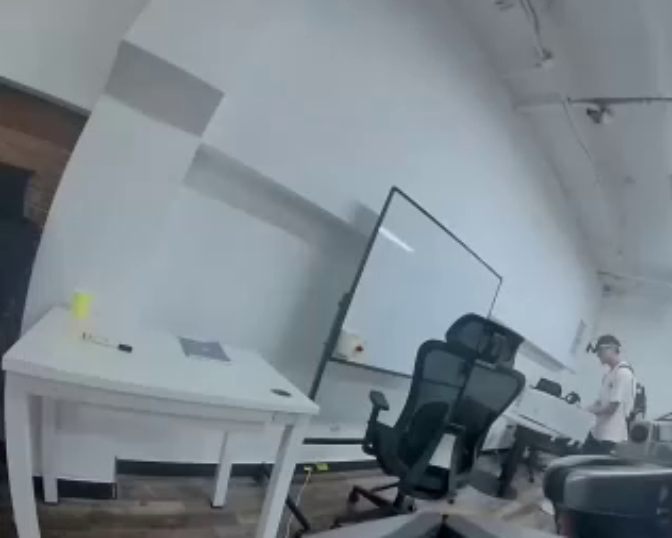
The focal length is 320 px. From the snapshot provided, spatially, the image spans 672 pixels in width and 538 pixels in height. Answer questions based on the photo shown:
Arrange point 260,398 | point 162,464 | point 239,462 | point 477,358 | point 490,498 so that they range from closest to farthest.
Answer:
point 260,398 < point 477,358 < point 162,464 < point 239,462 < point 490,498

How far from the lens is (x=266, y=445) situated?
65.85 inches

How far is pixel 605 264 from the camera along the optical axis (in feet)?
12.16

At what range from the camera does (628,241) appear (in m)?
3.07

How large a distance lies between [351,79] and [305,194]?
0.64 metres

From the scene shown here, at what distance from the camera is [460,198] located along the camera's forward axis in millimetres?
2093

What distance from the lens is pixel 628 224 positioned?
2.85 m

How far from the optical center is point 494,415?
1.17 meters

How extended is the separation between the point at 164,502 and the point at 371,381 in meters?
1.35

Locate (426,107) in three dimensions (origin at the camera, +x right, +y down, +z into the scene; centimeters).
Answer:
(47.4, -97.8, 186.3)

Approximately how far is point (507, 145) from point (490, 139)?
9.29 inches

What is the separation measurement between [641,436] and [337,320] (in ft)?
4.58

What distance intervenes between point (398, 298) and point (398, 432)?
27.84 inches

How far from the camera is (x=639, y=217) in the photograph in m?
2.66

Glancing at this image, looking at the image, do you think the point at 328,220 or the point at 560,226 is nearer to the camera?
the point at 328,220

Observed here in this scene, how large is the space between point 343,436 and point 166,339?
129.8 centimetres

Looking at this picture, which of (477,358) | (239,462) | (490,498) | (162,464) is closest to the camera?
(477,358)

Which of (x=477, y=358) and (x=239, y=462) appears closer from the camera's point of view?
(x=477, y=358)

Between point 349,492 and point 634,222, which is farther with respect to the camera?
point 634,222

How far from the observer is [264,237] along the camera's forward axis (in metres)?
1.62

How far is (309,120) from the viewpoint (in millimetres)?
1530

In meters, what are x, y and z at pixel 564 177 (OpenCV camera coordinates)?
(2.186, -1.073, 2.771)

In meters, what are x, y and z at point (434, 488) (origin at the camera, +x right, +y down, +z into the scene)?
(0.394, 0.964, 1.149)
